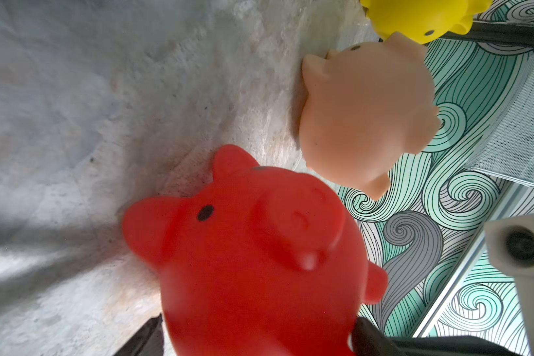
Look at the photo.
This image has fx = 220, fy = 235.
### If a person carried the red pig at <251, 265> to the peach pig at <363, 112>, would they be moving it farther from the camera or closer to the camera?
farther

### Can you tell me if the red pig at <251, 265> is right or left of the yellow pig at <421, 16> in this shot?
left

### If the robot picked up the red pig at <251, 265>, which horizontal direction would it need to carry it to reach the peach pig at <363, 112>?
right

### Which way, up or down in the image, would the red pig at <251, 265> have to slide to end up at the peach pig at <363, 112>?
up

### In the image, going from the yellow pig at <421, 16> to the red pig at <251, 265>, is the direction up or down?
down

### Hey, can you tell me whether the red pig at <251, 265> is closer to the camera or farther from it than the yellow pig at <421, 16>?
closer

